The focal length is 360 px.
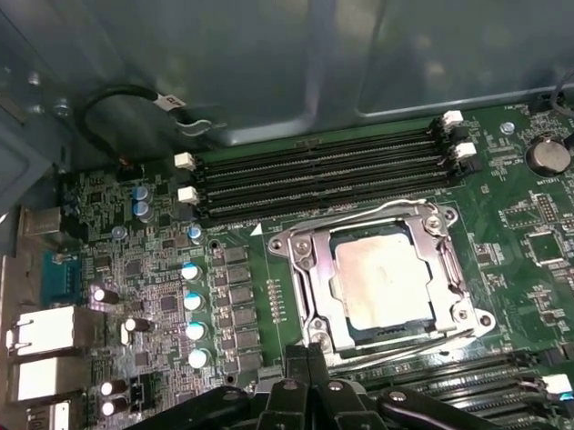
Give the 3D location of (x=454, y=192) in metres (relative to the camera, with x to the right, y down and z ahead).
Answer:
(0.093, -0.013, 0.200)

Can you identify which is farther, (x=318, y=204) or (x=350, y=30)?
(x=318, y=204)

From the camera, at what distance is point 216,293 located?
0.592 feet

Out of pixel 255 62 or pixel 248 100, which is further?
pixel 248 100

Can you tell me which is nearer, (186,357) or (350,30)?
(350,30)

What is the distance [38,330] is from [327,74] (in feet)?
0.555

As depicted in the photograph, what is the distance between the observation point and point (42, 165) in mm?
148

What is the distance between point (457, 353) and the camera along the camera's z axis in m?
0.170

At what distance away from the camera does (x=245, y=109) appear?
0.616 feet

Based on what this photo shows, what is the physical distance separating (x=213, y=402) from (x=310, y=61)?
0.140 meters

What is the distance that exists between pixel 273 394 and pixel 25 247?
137mm

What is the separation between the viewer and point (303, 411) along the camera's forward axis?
0.092m

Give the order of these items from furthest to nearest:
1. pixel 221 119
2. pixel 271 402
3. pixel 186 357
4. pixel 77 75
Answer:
pixel 221 119 → pixel 186 357 → pixel 77 75 → pixel 271 402

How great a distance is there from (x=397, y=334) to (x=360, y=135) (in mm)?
110

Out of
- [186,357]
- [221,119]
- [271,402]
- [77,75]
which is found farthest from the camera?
[221,119]

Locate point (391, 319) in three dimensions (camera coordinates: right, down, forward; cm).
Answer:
(4.9, 4.9, 16.9)

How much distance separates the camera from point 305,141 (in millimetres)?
210

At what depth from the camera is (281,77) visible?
169mm

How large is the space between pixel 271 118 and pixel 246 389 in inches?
5.46

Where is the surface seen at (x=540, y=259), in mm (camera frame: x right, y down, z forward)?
(132, 23, 187)

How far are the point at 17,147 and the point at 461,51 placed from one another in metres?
0.196

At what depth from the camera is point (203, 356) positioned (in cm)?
16.3

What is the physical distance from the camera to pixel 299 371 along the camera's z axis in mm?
126
